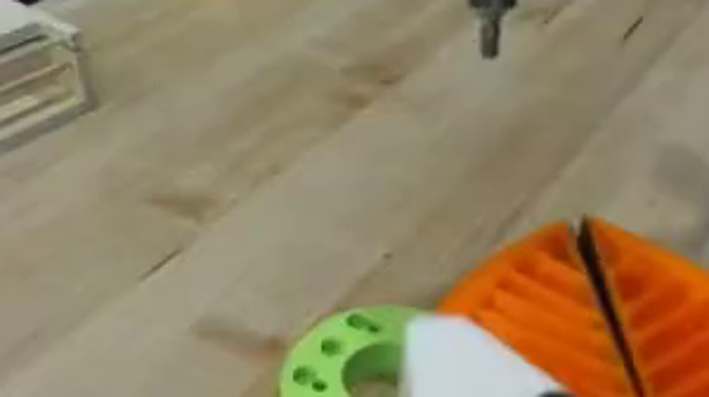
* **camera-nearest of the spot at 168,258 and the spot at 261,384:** the spot at 261,384
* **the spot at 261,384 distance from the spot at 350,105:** 24.1 cm
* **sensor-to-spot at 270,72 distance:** 60.4 cm
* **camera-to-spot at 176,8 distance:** 68.9 cm
